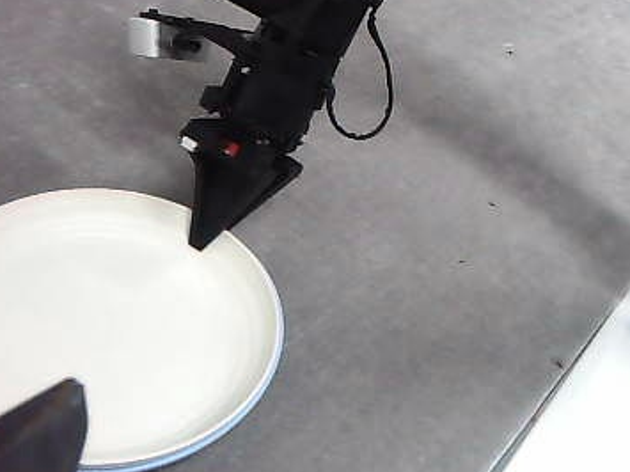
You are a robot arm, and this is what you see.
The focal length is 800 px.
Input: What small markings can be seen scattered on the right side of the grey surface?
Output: Small dark specks
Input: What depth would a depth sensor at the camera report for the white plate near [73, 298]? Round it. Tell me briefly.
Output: Looks like 52 centimeters.
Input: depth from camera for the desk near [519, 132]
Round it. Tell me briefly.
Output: Somewhere near 75 centimeters.
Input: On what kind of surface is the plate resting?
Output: A flat grey surface
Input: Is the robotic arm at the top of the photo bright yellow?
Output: No, the robotic arm at the top is mainly black.
